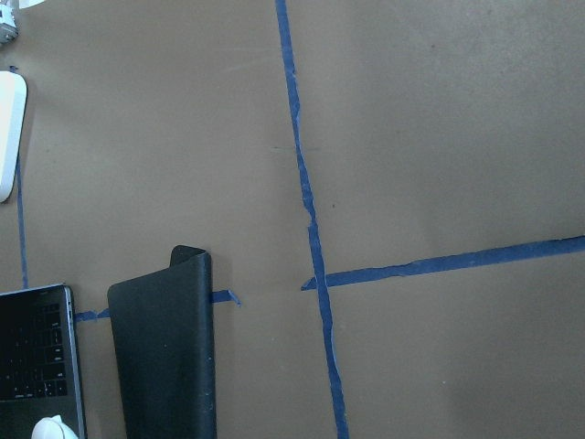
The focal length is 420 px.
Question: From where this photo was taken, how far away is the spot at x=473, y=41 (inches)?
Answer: 11.7 in from the camera.

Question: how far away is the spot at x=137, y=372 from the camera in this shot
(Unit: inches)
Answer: 16.5 in.

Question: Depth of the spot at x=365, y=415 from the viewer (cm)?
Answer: Around 31.6 cm.

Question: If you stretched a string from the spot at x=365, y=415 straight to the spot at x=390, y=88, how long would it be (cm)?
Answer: It's about 24.8 cm.

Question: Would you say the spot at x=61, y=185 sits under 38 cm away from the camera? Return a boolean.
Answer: false

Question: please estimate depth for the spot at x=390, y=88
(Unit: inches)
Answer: Approximately 12.7 in.

